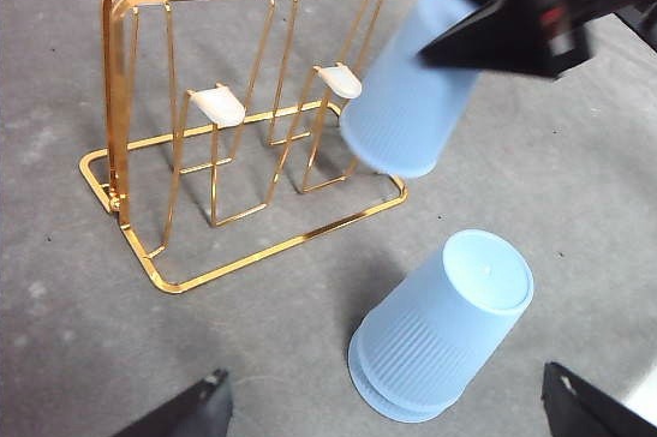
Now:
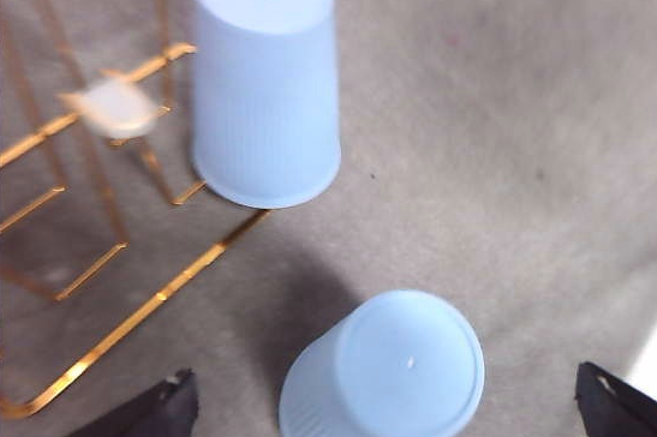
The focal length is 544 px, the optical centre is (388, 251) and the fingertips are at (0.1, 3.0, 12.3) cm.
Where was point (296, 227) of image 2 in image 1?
[380, 233]
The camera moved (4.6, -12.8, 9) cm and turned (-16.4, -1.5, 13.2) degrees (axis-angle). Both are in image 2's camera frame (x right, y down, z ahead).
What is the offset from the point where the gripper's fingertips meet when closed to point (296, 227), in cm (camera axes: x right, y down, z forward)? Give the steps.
In image 1: (380, 233)
Lens distortion: small
With the camera's turn undone = (380, 233) rotated by (16.4, 1.5, -13.2) degrees = (371, 73)
Disparity in y = 73 − 227 = -154 px
Pixels from centre = 73 − 251 = -178 px
Depth = (focal length × move down − pixels from centre × move ahead) ÷ disparity = (544 × (-12.8) − (-178) × 9) ÷ (-154) = (-6963.2 − (-1602)) ÷ (-154) = -5361.2 ÷ (-154) = 34.8 cm
Right of the camera = (x − centre x) × depth ÷ focal length = (296 − 388) × 34.8 ÷ 544 = -5.9 cm
Down from the camera = (y − centre y) × depth ÷ focal length = (227 − 251) × 34.8 ÷ 544 = -1.5 cm
From the fingertips = (right, down, depth) − fingertips = (-5.9, -1.5, 34.8) − (0.1, 3.0, 12.3) = (-6.0, -4.5, 22.5) cm
If I closed now, would that point be between the fingertips? no
